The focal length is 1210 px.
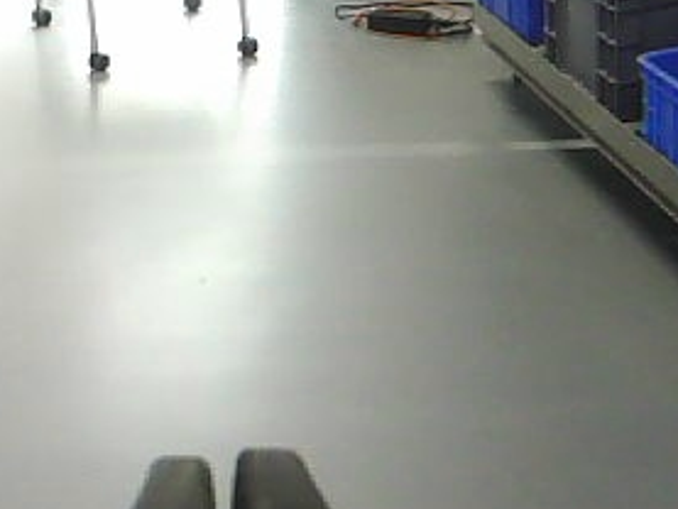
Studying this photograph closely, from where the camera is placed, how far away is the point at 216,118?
9.621ft

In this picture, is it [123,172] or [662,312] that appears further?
[123,172]

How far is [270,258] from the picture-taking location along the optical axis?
227.9cm

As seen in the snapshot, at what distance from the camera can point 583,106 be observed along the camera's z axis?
2.497m

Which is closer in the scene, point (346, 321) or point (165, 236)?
point (346, 321)

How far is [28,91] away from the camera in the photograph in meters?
3.080

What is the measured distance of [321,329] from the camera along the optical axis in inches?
80.51

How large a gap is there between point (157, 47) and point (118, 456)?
1.965 meters

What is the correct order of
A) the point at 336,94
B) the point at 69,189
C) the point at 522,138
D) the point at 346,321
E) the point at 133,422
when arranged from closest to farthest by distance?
1. the point at 133,422
2. the point at 346,321
3. the point at 69,189
4. the point at 522,138
5. the point at 336,94

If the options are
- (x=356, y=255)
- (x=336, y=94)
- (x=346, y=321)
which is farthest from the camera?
(x=336, y=94)

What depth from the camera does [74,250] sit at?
2.272 metres

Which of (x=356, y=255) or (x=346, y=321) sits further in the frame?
(x=356, y=255)

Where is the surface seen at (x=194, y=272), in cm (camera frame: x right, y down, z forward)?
(-26.5, 3.4, 220.5)

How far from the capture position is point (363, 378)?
1.914m

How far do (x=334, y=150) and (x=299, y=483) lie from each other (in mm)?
2669

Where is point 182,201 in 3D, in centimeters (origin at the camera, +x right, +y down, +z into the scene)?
(-32.5, -11.0, 248.9)

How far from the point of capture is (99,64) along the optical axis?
10.678 ft

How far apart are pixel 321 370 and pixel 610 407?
43.8cm

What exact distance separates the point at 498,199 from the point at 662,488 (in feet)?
3.113

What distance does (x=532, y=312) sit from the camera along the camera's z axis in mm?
2117

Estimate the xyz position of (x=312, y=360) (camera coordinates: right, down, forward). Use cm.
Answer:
(-4.4, 17.2, 195.4)

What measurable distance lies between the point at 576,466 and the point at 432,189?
0.957 m

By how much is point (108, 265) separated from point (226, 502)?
216.1 centimetres
